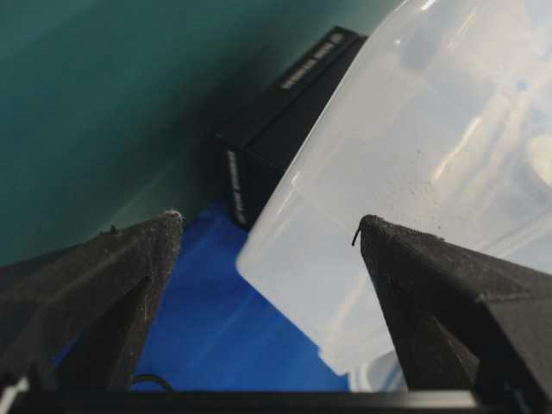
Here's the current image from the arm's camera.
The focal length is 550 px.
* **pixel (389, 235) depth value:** 138 mm
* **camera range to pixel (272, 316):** 348 mm
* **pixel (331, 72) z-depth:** 321 mm
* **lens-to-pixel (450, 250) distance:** 122 mm
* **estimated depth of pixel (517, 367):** 86 mm
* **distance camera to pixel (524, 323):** 88 mm
